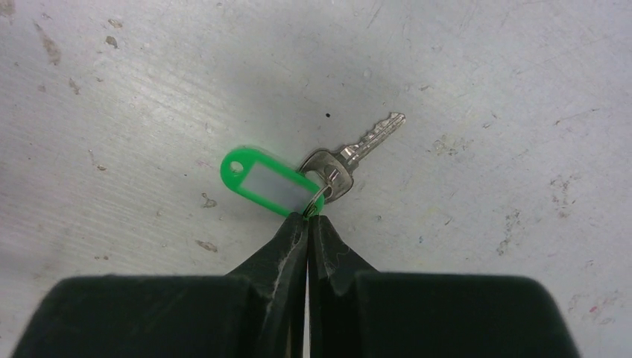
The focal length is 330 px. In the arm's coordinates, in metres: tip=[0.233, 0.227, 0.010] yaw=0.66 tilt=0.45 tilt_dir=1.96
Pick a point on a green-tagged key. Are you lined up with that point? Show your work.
Green-tagged key: at (266, 182)
Where the gripper would land: (305, 212)
Offset right in the picture ≈ -0.019 m
Offset up in the picture ≈ 0.017 m
Picture right, in the arm's axes = (cos(yaw), sin(yaw)) = (cos(0.66), sin(0.66)) = (0.790, 0.613)
Picture up, in the arm's axes = (-sin(yaw), cos(yaw)) = (-0.613, 0.790)
Move = offset right × picture right + offset up × picture up = -0.019 × (0.790, 0.613) + 0.017 × (-0.613, 0.790) = (-0.025, 0.002) m
Goal = tip + move = (0.233, 0.227) + (-0.025, 0.002) = (0.208, 0.229) m
Length of the move = √((-0.025)² + 0.002²) = 0.025 m
Lined up (within 0.02 m)? 0.025 ≥ 0.02, so no
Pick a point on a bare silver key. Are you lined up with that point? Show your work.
Bare silver key: at (335, 164)
Where the gripper would land: (305, 212)
Offset right in the picture ≈ 0.013 m
Offset up in the picture ≈ 0.024 m
Picture right, in the arm's axes = (cos(yaw), sin(yaw)) = (cos(0.66), sin(0.66)) = (0.790, 0.613)
Picture up, in the arm's axes = (-sin(yaw), cos(yaw)) = (-0.613, 0.790)
Move = offset right × picture right + offset up × picture up = 0.013 × (0.790, 0.613) + 0.024 × (-0.613, 0.790) = (-0.004, 0.027) m
Goal = tip + move = (0.233, 0.227) + (-0.004, 0.027) = (0.229, 0.254) m
Length of the move = √((-0.004)² + 0.027²) = 0.027 m
Lined up (within 0.02 m)? 0.027 ≥ 0.02, so no
